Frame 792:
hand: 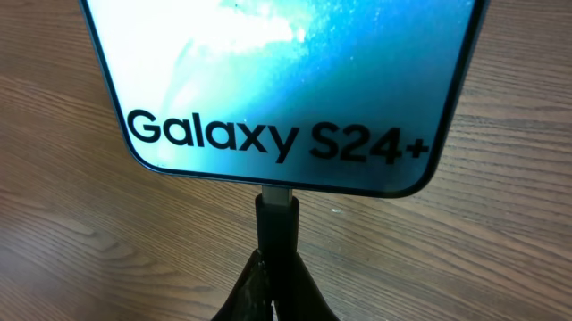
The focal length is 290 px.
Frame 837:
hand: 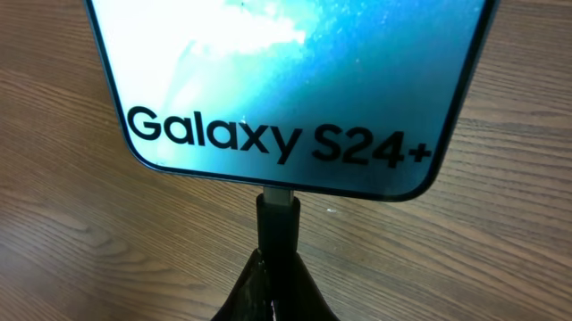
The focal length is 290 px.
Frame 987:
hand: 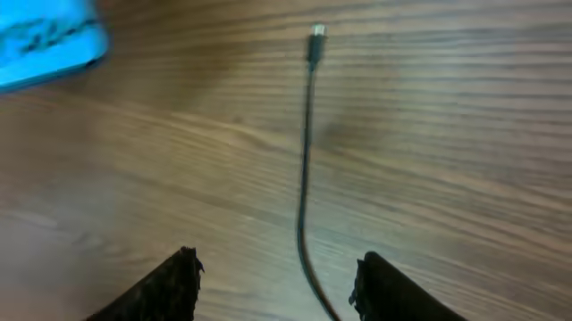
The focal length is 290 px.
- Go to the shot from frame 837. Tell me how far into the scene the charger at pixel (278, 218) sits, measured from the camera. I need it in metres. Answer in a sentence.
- The charger at pixel (278, 218) is at a depth of 0.082 m.
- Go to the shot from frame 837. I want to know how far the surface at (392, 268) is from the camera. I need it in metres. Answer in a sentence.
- The range from the camera to the surface at (392, 268) is 0.282 m.
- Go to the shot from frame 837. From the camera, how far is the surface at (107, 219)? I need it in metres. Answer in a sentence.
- Looking through the camera, the surface at (107, 219) is about 0.375 m away.
